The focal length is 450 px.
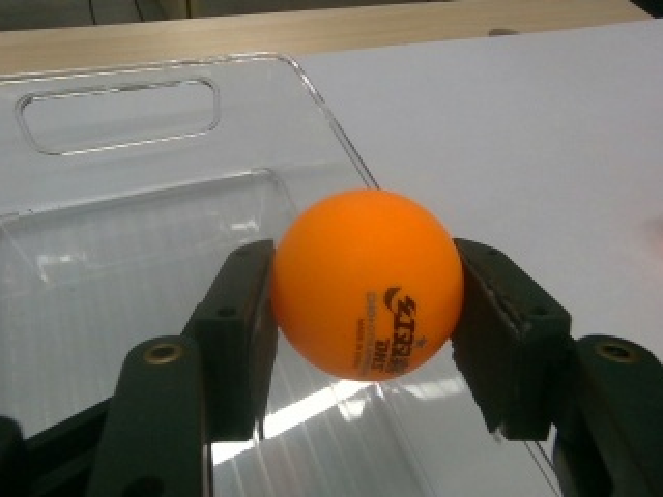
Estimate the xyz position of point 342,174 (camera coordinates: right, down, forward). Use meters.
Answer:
(0.007, -0.046, 0.282)

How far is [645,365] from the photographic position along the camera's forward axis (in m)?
0.064

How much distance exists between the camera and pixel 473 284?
0.268 ft

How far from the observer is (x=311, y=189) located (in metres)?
0.271

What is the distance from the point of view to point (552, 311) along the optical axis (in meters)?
0.069

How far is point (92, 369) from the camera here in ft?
0.622

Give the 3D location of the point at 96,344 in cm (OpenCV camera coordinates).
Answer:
(-10.4, 4.3, 19.6)

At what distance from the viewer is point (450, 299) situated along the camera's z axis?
0.079m

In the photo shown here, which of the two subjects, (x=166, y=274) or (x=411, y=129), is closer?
(x=166, y=274)

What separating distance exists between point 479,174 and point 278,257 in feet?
0.826

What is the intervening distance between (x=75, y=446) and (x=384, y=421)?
6.23 inches

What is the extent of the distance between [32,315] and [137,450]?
0.612 feet

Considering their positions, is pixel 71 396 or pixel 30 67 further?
pixel 30 67

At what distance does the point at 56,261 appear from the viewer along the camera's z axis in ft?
0.703

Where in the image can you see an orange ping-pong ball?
[367, 282]

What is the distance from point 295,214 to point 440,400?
0.125 meters

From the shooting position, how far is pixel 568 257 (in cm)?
27.7

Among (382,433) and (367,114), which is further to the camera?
(367,114)
